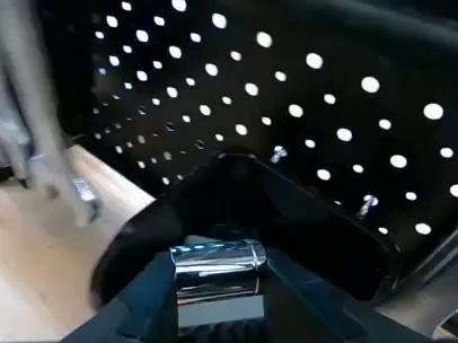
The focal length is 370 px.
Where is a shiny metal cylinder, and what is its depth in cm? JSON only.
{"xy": [217, 265], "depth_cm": 10.1}
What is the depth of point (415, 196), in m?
0.155
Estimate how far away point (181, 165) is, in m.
0.246
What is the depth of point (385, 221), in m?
0.169
